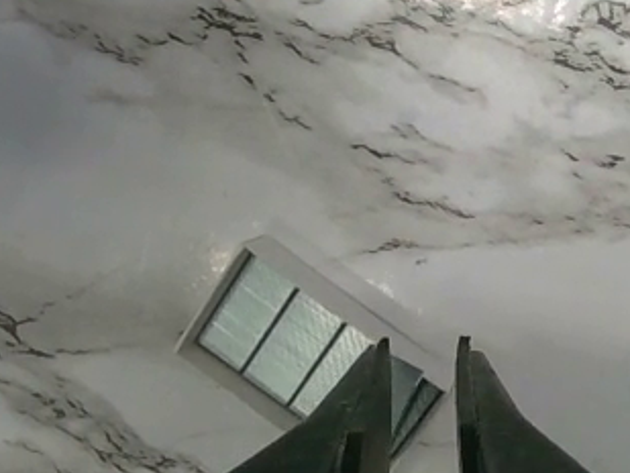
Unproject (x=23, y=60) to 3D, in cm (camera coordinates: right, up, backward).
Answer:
(-6.4, 3.9, -19.4)

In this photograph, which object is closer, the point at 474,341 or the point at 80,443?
the point at 474,341

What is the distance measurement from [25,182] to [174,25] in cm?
5.2

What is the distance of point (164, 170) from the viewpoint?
18.8 centimetres

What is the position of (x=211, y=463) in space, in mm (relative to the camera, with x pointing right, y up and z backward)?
(-24, -55, -198)

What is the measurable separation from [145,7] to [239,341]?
7.6 centimetres

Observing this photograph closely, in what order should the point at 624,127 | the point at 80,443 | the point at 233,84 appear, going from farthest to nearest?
the point at 80,443
the point at 233,84
the point at 624,127

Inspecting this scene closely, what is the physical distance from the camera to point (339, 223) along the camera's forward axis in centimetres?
17.8

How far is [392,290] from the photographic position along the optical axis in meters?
0.18

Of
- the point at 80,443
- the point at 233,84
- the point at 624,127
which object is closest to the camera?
the point at 624,127

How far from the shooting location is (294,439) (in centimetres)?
10.2

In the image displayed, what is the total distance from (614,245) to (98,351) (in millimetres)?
123

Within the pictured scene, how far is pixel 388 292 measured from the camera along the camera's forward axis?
177 mm

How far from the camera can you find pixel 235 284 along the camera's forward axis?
0.19 metres

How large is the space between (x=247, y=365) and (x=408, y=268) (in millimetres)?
45

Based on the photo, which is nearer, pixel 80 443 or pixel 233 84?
pixel 233 84

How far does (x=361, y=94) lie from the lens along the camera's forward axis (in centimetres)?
17.2

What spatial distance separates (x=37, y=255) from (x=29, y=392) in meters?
0.04

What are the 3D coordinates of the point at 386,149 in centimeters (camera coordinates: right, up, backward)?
(1.6, 1.8, -17.2)

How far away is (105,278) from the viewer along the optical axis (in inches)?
7.77

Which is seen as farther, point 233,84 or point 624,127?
point 233,84

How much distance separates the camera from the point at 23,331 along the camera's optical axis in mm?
207

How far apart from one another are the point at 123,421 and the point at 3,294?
42 millimetres
